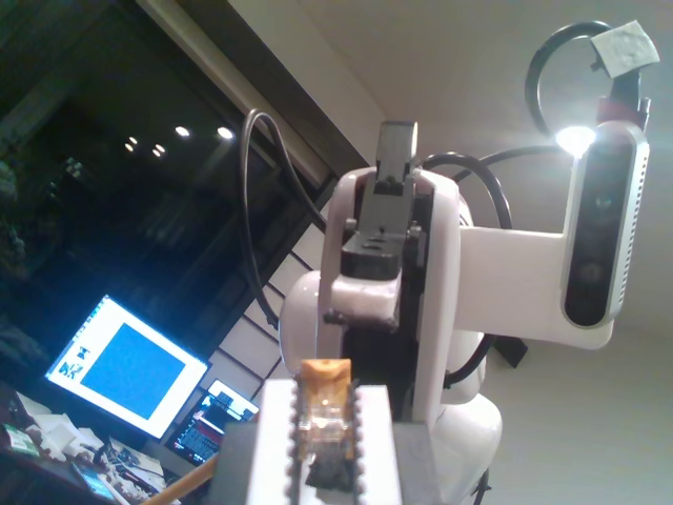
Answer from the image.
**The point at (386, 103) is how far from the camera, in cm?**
Approximately 228.8 centimetres.

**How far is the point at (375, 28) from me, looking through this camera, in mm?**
Roughly 1973 millimetres.

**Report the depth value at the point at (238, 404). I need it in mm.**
The point at (238, 404) sits about 2151 millimetres away.

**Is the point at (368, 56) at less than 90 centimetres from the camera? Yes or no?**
No.

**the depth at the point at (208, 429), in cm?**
Its depth is about 211.3 centimetres.

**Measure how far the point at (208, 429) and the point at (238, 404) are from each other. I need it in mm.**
Roughly 122 millimetres.

